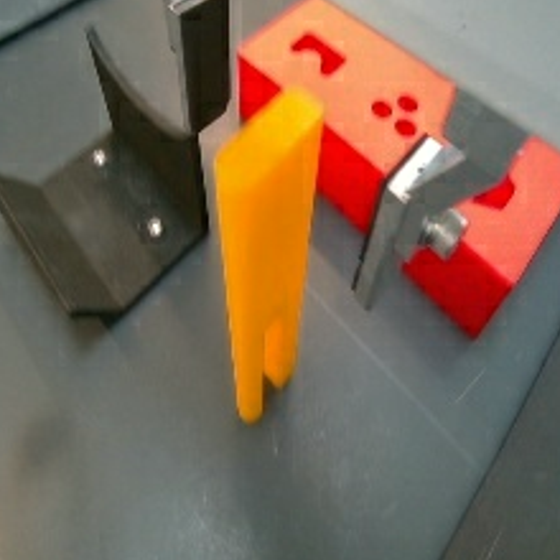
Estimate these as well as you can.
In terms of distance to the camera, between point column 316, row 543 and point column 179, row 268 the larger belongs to point column 179, row 268.
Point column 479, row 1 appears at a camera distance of six centimetres.
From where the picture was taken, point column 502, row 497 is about twenty-one centimetres away.
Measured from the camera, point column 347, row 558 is twenty-one centimetres away.
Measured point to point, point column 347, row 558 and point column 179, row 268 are seventeen centimetres apart.
